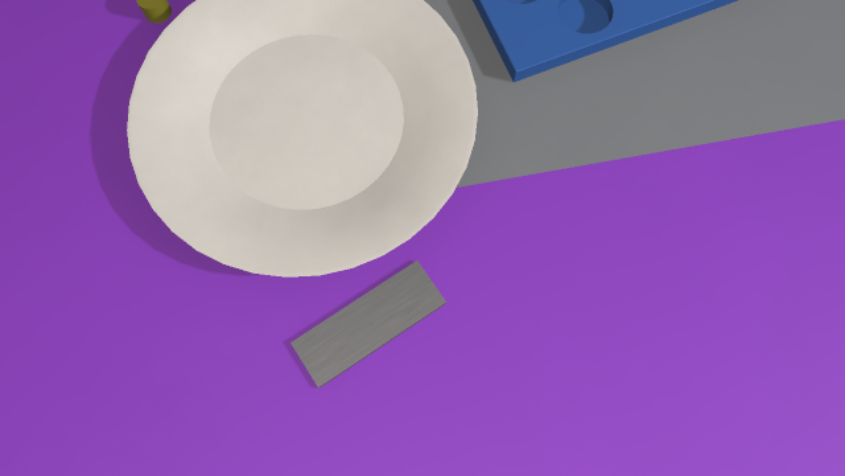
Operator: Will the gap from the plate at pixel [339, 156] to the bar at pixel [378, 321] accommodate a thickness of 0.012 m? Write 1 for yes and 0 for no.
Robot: 1
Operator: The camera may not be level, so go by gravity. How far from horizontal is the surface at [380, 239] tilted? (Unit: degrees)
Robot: 17
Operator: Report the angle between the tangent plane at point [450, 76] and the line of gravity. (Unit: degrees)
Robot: 73
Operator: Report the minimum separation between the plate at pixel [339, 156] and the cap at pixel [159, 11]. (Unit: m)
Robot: 0.018
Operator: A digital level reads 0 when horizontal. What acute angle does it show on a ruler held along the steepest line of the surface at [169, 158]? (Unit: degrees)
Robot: 18
